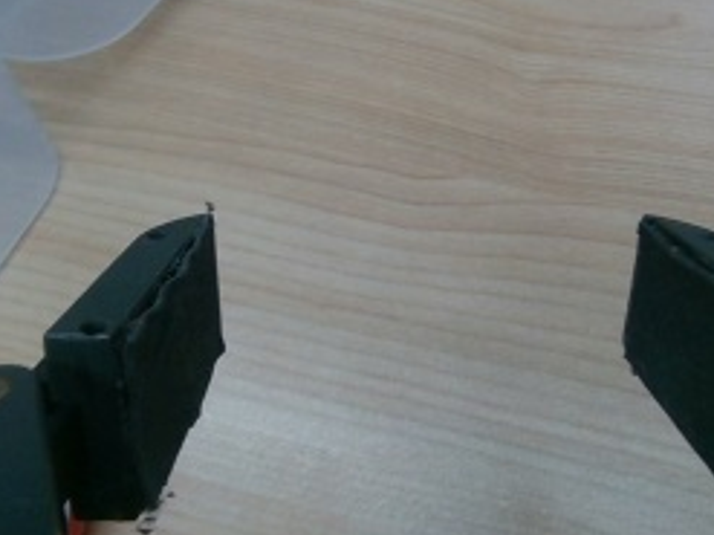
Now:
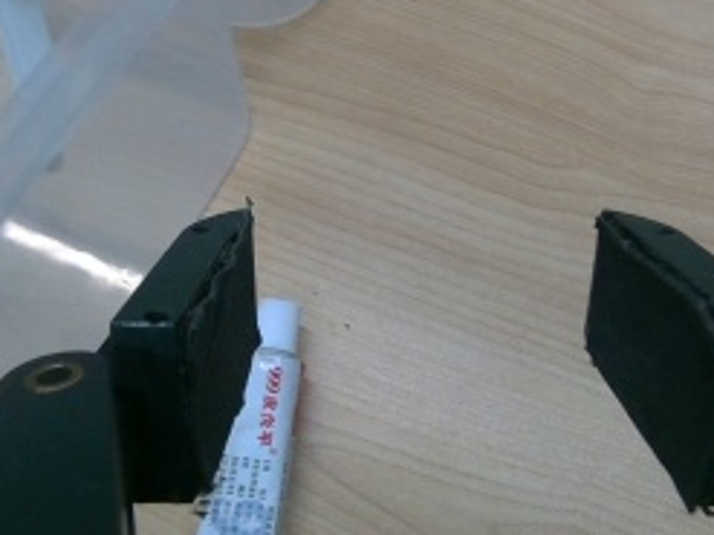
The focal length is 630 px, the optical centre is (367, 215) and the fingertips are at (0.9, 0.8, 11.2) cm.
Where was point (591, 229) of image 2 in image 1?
[481, 247]
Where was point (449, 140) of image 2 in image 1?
[302, 164]
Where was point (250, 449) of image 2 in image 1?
out of view
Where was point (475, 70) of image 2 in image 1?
[332, 83]
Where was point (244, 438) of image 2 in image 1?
out of view
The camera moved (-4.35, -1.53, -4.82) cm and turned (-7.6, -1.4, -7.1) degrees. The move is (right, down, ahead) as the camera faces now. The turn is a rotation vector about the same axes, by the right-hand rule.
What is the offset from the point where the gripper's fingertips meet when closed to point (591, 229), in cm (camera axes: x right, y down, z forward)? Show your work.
Match in image 1: (481, 247)
Lens distortion: small
With the camera's turn undone = (481, 247) rotated by (7.6, 1.4, 7.1) degrees = (497, 178)
Disparity in x = 497 - 591 = -94 px
Pixels from centre = 497 - 367 = 130 px
Depth = (focal length * move right - pixels from centre * move ahead) / disparity = (630 * (-4.35) - 130 * (-4.82)) / (-94) = (-2740.5 - (-626.6)) / (-94) = -2113.9 / (-94) = 22.5 cm
Right of the camera = (x - centre x) * depth / focal length = (591 - 367) * 22.5 / 630 = 8.0 cm
Down from the camera = (y - centre y) * depth / focal length = (229 - 215) * 22.5 / 630 = 0.5 cm
From the fingertips = (right, down, depth) - fingertips = (8.0, 0.5, 22.5) - (0.9, 0.8, 11.2) = (7.1, -0.3, 11.3) cm
Is that point where the fingertips would close? no
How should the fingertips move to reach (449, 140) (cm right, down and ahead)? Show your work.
Match in image 1: (302, 164)
Lens distortion: small
With the camera's turn undone = (302, 164) rotated by (7.6, 1.4, 7.1) degrees = (328, 72)
Disparity in x = 328 - 449 = -121 px
Pixels from centre = 328 - 367 = -39 px
Depth = (focal length * move right - pixels from centre * move ahead) / disparity = (630 * (-4.35) - (-39) * (-4.82)) / (-121) = (-2740.5 - 187.98) / (-121) = -2928.48 / (-121) = 24.2 cm
Right of the camera = (x - centre x) * depth / focal length = (449 - 367) * 24.2 / 630 = 3.1 cm
Down from the camera = (y - centre y) * depth / focal length = (140 - 215) * 24.2 / 630 = -2.9 cm
From the fingertips = (right, down, depth) - fingertips = (3.1, -2.9, 24.2) - (0.9, 0.8, 11.2) = (2.2, -3.7, 13.0) cm
Is that point where the fingertips would close? no
